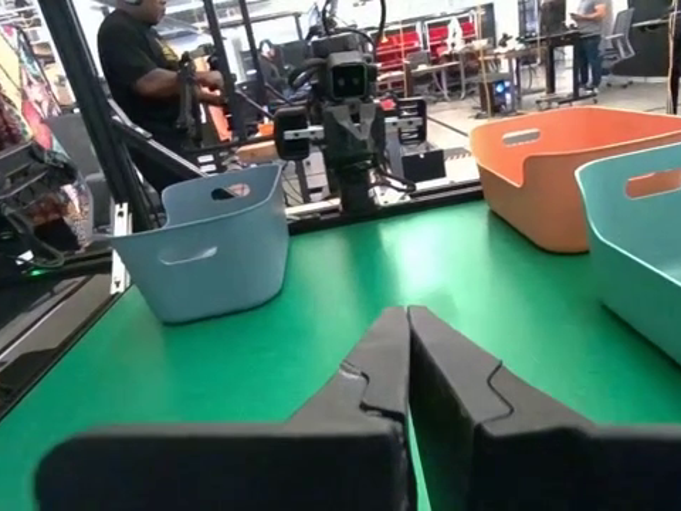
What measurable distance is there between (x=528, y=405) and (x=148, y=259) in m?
0.493

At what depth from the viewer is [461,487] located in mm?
65

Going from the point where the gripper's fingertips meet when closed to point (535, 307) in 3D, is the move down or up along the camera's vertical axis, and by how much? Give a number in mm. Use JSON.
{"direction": "down", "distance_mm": 29}

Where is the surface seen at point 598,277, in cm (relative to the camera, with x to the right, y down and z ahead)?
(22.0, 1.9, 38.4)

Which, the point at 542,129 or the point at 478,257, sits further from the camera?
the point at 542,129

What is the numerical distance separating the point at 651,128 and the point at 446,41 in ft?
15.012

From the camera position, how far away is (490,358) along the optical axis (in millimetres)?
76

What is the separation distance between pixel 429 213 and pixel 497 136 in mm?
156

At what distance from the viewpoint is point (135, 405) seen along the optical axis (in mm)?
410

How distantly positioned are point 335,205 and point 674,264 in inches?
19.57

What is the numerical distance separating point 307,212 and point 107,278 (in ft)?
1.094

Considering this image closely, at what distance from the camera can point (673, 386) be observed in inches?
11.65

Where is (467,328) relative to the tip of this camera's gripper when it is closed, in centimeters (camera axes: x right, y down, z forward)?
(9.9, 4.7, 29.8)

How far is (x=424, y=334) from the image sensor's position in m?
0.086

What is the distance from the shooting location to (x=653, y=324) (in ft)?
1.053

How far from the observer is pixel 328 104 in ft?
1.844

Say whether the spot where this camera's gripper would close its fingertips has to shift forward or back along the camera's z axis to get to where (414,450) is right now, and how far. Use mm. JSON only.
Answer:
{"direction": "forward", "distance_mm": 188}

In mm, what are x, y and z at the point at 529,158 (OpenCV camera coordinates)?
(199, -102, 474)

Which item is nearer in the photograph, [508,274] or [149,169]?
[508,274]

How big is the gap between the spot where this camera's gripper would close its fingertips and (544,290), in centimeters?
37.4

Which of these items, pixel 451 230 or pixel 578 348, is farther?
pixel 451 230

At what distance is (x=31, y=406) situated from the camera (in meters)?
0.446

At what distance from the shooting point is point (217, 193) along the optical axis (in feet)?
2.455

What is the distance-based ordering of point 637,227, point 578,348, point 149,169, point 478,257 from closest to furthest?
point 578,348
point 637,227
point 478,257
point 149,169

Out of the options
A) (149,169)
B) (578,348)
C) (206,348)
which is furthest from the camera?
(149,169)

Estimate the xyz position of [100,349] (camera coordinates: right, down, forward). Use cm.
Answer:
(-26.7, 10.5, 52.0)

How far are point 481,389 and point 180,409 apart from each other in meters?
0.376
